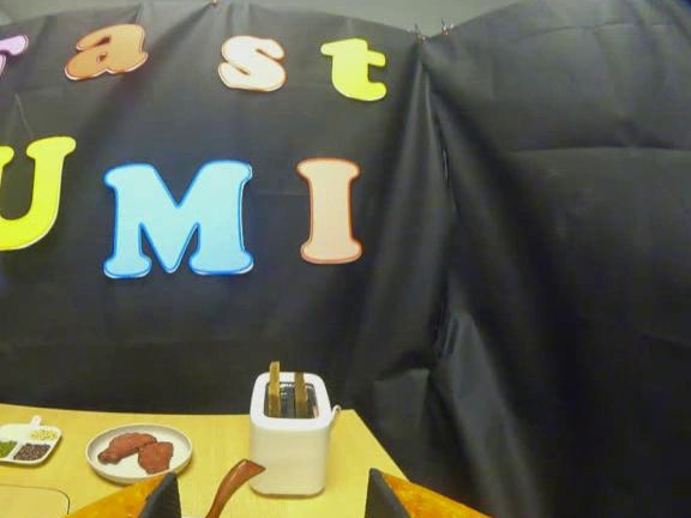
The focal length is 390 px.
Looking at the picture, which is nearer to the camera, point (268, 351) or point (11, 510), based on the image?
point (11, 510)

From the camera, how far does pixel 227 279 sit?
874 mm

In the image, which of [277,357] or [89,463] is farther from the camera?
[277,357]

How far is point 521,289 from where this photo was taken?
2.820ft

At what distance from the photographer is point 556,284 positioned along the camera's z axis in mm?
766

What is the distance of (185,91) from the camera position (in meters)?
0.864

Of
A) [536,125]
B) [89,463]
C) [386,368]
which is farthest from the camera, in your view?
[386,368]

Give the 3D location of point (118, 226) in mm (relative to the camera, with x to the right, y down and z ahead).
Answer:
(-513, -106, 776)

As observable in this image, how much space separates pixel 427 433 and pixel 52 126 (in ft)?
4.377

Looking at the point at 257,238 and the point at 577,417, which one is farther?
the point at 257,238

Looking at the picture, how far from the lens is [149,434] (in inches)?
22.85

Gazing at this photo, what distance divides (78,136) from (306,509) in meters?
1.011

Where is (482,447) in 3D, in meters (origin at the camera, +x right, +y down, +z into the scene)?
(0.357, 0.489, 0.785)

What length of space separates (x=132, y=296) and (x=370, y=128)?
0.833 metres

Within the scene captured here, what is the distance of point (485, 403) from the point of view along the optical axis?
85.7 cm

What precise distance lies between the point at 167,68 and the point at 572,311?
1177mm

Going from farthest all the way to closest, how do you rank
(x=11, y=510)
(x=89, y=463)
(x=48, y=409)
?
(x=48, y=409) → (x=89, y=463) → (x=11, y=510)

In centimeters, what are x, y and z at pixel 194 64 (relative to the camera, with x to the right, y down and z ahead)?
(-37.0, -63.4, 88.1)

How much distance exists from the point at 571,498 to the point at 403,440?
49.6 cm

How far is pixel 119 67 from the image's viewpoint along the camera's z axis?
78.3 centimetres

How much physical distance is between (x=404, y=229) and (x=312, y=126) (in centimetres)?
40.8

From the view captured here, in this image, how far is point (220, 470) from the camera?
1.686 feet

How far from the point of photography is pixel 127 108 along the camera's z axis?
79.5cm
